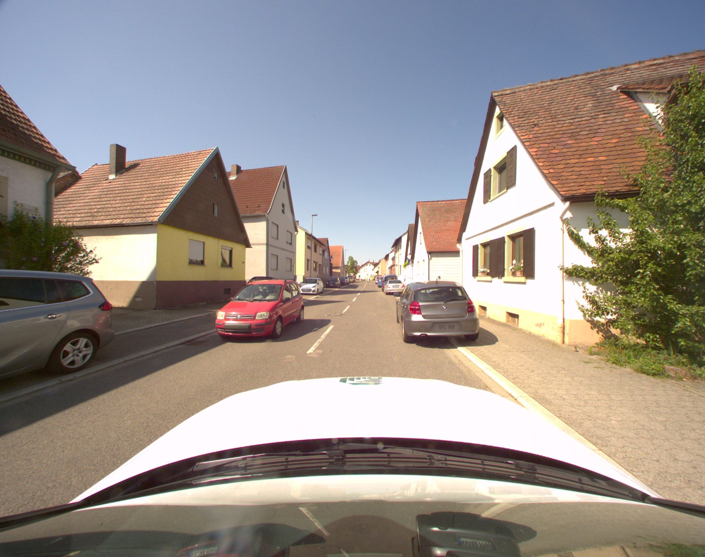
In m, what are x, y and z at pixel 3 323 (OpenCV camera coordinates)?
(-4.60, 0.59, 3.43)

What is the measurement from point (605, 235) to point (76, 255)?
39.9 feet

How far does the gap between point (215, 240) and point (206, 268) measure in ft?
5.76

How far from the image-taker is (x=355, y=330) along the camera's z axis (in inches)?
309

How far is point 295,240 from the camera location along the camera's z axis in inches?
1168

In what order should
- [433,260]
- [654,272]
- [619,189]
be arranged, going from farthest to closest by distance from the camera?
[433,260] > [619,189] > [654,272]

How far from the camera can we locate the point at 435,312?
5.71 metres

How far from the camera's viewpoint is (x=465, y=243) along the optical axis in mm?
11896

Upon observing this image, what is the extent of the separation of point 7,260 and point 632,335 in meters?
13.6

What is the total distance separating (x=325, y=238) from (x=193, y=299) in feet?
129

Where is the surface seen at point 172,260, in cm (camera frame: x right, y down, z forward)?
(-820, -72, 1171)

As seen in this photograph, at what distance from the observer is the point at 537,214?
684 centimetres

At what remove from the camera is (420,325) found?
5725 mm

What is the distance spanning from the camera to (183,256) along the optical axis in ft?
40.6

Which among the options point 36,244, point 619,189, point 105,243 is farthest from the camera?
point 105,243

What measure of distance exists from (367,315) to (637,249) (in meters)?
7.83

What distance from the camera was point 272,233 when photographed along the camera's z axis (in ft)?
75.0

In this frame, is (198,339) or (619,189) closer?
(619,189)

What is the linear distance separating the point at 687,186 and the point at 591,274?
1913 millimetres

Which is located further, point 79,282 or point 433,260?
point 433,260

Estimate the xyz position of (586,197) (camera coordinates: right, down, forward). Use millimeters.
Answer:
(4604, -1574, 5303)

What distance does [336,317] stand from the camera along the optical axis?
1026cm
